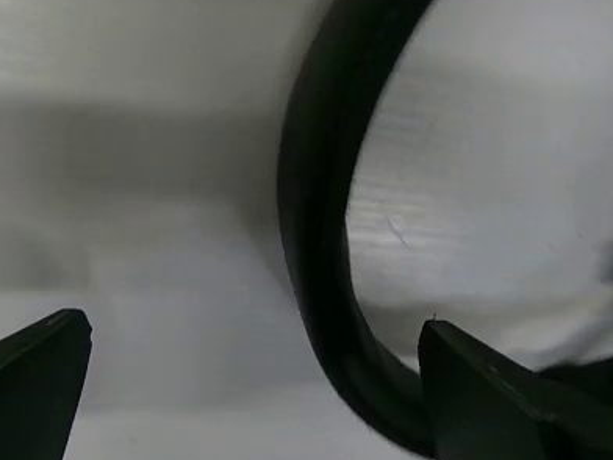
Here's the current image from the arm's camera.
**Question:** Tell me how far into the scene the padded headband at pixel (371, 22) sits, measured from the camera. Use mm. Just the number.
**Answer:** 126

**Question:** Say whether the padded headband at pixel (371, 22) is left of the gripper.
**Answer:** No

